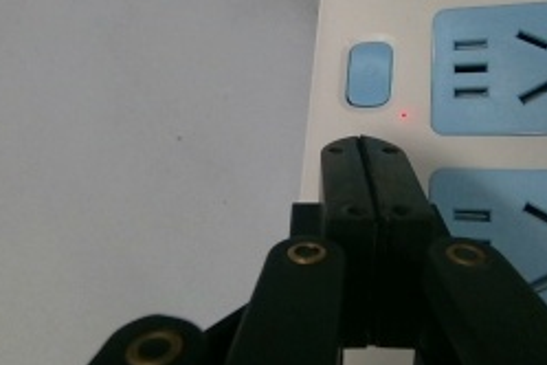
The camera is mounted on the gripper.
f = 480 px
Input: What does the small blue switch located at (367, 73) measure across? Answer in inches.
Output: Something like 0.4 in.
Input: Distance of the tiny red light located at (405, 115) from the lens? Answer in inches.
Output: The depth is 4.6 in.
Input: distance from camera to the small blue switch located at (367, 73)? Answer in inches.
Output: The camera is 4.8 in from the small blue switch located at (367, 73).
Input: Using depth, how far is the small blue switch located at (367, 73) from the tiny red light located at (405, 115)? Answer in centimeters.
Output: Estimated: 1.5 cm.
